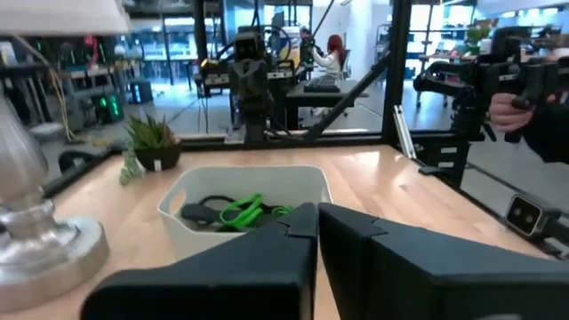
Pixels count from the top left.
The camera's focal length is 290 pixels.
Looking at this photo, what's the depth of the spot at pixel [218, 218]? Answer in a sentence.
The distance from the camera to the spot at pixel [218, 218] is 15.2 in.

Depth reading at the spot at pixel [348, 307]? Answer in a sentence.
The depth at the spot at pixel [348, 307] is 3.1 in.

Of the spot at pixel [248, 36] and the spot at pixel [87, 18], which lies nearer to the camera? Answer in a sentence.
Checking the spot at pixel [248, 36] against the spot at pixel [87, 18], the one with less depth is the spot at pixel [87, 18].

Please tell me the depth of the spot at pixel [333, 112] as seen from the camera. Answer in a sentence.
From where the picture was taken, the spot at pixel [333, 112] is about 29.2 in away.

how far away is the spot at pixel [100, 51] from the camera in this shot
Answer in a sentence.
By my estimate, the spot at pixel [100, 51] is 150.9 in from the camera.

